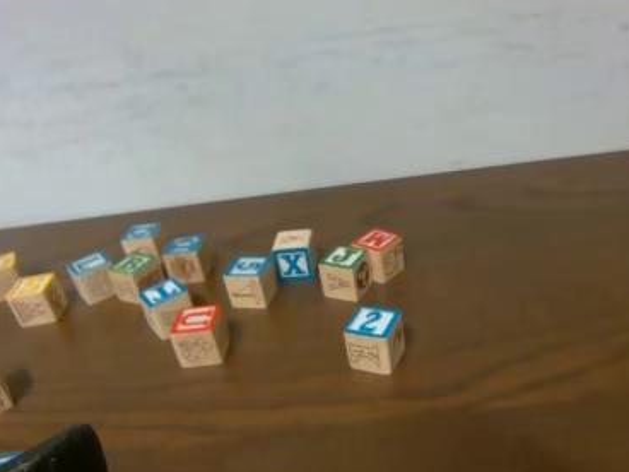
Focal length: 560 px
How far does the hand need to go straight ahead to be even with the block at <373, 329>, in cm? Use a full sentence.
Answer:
Only counting the approach direction, the block at <373, 329> is forward of the fingertip plane by 22.4 centimetres.
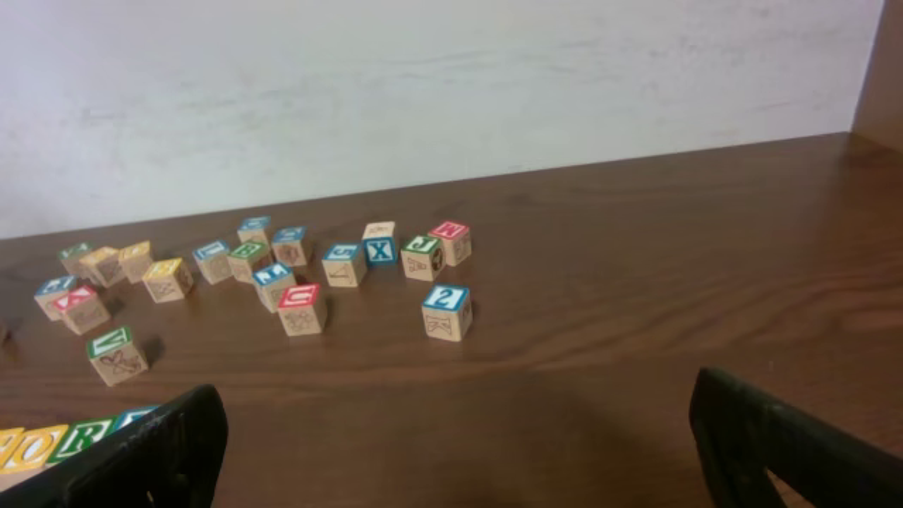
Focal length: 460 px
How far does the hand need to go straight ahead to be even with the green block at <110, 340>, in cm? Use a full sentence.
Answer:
Only counting the approach direction, the green block at <110, 340> is forward of the fingertip plane by 22.1 centimetres.
